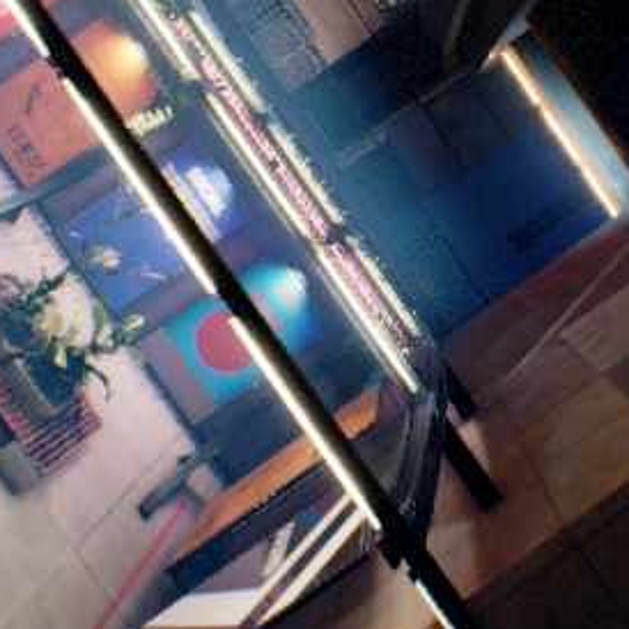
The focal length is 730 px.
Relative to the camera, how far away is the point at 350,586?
10.4 meters

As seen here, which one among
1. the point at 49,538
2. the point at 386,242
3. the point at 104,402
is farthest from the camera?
the point at 386,242

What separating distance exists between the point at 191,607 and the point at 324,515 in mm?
2175

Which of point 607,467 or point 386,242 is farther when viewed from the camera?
point 386,242

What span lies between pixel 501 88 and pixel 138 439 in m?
28.3

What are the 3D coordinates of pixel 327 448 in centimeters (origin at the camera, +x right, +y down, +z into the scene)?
(15, 103, 630)

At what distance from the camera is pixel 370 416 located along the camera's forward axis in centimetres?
1359

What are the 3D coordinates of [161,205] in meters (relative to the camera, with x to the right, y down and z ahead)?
(-1.16, -0.90, 5.96)

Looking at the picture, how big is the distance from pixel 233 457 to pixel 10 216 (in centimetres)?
821

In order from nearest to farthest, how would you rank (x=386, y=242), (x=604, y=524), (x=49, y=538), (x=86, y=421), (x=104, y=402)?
(x=604, y=524) < (x=49, y=538) < (x=86, y=421) < (x=104, y=402) < (x=386, y=242)

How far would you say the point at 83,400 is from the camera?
1601 centimetres

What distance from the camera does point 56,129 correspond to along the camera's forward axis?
65.1ft

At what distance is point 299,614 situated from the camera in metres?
10.8

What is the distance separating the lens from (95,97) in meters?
6.05

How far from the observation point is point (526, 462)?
31.9 ft

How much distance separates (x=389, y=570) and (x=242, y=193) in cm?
1201

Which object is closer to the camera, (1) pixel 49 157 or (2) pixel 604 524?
(2) pixel 604 524

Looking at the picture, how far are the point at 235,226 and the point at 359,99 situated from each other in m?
10.6

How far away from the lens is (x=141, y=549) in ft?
52.8

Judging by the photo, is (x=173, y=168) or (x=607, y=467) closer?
(x=607, y=467)

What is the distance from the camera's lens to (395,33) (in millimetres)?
27337

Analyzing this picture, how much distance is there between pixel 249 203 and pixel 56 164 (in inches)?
198

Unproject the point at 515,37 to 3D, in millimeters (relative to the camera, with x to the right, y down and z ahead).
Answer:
(6531, -9023, 22145)
